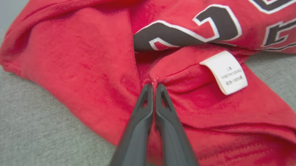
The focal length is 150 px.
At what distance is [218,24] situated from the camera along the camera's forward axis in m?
0.103

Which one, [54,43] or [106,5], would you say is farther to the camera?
[106,5]

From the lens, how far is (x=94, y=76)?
10.6 cm

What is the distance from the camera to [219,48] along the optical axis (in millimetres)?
118

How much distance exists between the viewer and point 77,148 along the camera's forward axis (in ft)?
0.307

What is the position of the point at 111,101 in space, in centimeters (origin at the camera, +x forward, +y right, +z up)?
(10.2, -2.4, -1.2)

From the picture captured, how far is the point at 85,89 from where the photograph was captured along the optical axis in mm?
103

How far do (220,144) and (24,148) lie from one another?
0.387ft

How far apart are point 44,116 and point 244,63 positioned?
17.2cm

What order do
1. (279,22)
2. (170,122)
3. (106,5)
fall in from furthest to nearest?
(106,5)
(279,22)
(170,122)

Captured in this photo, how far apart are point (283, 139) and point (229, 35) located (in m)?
0.073

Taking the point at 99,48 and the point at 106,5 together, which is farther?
the point at 106,5

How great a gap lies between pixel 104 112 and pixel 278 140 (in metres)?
0.107

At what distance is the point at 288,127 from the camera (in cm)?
8.6

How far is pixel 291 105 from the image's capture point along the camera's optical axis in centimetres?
11.5

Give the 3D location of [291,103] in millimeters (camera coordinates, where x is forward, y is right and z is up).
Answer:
(116, 112, -17)

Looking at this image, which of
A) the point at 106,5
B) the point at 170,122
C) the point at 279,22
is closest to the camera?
the point at 170,122

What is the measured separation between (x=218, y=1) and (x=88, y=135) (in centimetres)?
12.9

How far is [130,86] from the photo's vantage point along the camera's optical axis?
0.104 metres

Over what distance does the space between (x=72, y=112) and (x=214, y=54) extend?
0.108 meters

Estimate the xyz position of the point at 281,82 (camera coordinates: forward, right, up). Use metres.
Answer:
(0.130, 0.116, 0.001)

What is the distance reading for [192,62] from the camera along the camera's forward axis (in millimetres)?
112

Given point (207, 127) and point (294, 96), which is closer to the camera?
point (207, 127)
